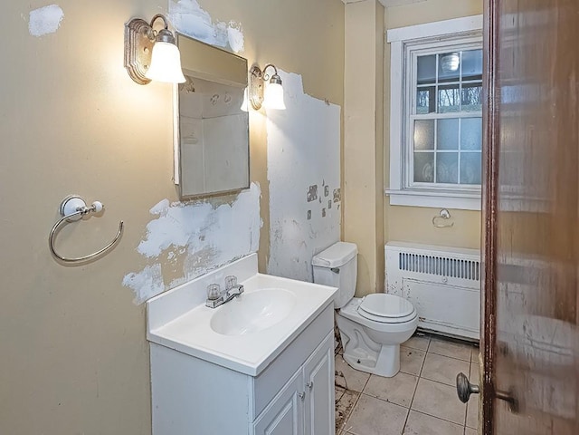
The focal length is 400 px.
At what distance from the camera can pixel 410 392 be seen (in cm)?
227

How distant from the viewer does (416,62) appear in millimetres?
2918

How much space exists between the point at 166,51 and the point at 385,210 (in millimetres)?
2223

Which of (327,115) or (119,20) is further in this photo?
(327,115)

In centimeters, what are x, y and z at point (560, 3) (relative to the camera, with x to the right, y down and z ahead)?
(25, -20, 37)

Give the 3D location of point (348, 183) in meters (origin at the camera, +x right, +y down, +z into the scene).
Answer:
(0.44, -0.25, 2.91)

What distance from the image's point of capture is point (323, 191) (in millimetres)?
2555

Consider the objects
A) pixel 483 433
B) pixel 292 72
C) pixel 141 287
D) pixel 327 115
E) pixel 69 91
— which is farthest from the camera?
pixel 327 115

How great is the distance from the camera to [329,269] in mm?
2400

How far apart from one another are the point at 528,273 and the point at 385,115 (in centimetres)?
264

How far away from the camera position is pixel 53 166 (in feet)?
3.35

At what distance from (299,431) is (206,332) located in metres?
0.52

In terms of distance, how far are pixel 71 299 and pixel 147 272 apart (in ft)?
0.87

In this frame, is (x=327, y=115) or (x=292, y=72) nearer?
(x=292, y=72)

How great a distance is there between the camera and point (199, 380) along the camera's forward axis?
123cm

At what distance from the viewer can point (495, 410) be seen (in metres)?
0.73

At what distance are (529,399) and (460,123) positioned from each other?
2683 mm

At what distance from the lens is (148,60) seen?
1.24 meters

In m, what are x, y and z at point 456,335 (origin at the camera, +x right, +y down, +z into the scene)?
(1.18, 0.83, 2.79)

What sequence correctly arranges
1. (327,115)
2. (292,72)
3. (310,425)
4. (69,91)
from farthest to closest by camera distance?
1. (327,115)
2. (292,72)
3. (310,425)
4. (69,91)

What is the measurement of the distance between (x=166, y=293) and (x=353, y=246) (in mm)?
1605

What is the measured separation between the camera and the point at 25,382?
0.98 meters

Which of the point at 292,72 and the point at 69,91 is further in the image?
the point at 292,72
